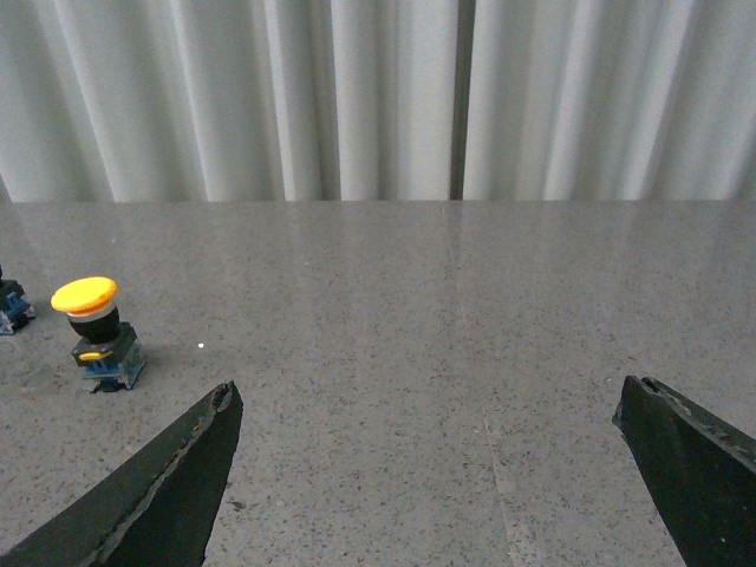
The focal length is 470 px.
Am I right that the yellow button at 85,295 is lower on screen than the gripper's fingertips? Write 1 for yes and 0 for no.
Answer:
0
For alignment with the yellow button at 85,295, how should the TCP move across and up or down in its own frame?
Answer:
20.3 centimetres to the left; 9.0 centimetres down
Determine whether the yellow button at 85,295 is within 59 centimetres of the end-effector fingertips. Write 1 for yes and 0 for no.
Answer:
1
